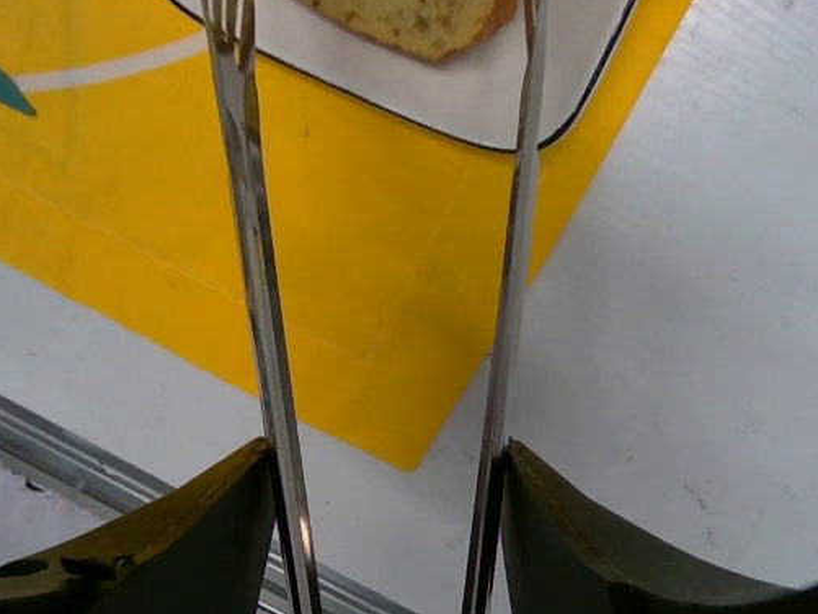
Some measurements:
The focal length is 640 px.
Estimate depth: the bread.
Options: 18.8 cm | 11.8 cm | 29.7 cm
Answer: 18.8 cm
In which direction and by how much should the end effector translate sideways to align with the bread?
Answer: 1.0 cm to the right.
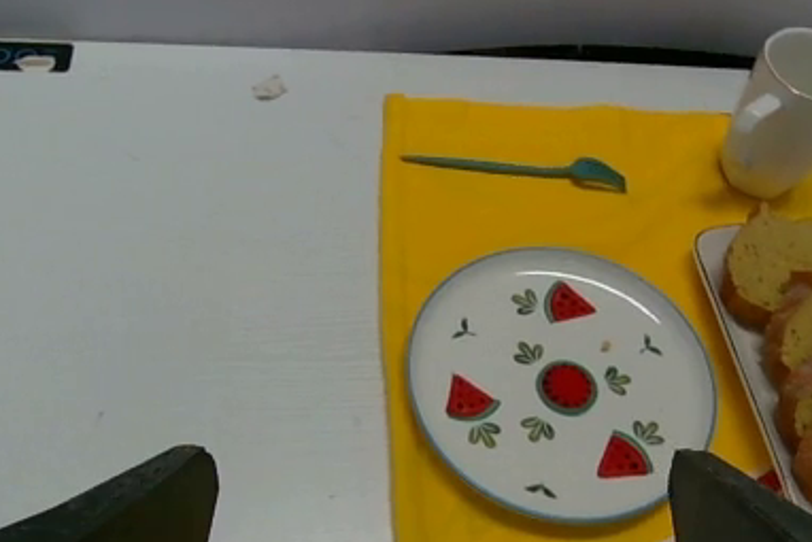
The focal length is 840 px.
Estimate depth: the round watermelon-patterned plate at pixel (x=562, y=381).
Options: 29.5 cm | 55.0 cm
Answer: 55.0 cm
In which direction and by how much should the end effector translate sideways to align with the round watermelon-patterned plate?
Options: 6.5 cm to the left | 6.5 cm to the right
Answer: 6.5 cm to the right
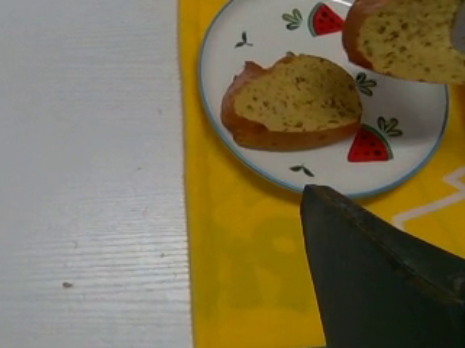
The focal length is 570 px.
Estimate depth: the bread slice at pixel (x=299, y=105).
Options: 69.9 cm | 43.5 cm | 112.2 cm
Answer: 43.5 cm
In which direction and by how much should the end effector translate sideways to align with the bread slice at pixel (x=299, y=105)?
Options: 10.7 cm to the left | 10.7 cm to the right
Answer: 10.7 cm to the right
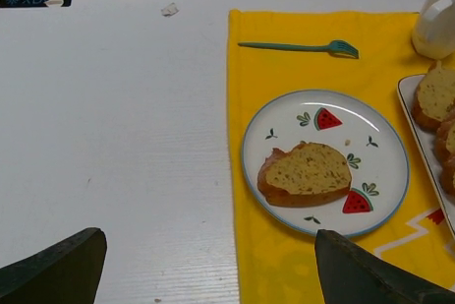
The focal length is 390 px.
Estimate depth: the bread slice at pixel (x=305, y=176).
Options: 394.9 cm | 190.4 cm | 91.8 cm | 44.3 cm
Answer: 44.3 cm
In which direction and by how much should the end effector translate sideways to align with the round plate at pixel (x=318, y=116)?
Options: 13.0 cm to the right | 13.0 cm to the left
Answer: 13.0 cm to the right
